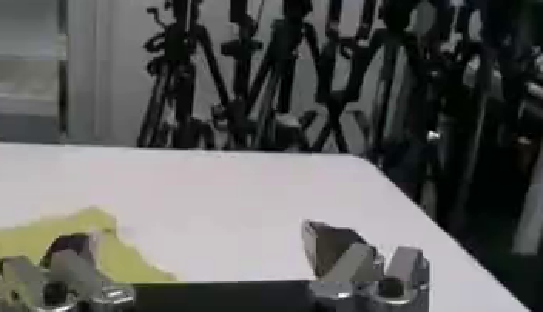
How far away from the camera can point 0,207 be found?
474 millimetres

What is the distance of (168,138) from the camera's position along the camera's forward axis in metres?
1.155

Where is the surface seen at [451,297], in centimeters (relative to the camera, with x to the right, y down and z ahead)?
(14.3, 11.4, 44.6)

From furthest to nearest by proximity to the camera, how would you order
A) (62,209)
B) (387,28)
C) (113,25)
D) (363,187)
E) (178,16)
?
(113,25) > (387,28) > (178,16) > (363,187) > (62,209)

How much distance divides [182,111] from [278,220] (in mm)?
624

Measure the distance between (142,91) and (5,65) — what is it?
465 millimetres

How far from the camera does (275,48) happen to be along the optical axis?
124.1cm

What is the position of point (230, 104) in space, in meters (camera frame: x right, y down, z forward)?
(-0.103, -0.126, 1.241)

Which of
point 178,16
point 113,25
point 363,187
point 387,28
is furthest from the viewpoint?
point 113,25

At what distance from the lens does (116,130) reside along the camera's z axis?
1.605 m

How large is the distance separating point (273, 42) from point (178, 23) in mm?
249

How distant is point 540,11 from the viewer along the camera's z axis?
1.247m

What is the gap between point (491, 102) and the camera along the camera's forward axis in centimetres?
137.2

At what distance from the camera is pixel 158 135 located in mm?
1166

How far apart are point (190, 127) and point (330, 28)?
48.1 cm

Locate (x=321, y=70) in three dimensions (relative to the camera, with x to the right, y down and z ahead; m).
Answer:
(0.124, -0.223, 1.350)

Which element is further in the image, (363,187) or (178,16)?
(178,16)

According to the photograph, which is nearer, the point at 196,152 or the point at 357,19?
the point at 196,152

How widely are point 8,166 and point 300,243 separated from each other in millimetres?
347

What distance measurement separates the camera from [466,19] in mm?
1456

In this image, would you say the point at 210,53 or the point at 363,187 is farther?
the point at 210,53

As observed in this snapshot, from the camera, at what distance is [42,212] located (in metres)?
0.476

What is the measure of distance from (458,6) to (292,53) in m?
0.589
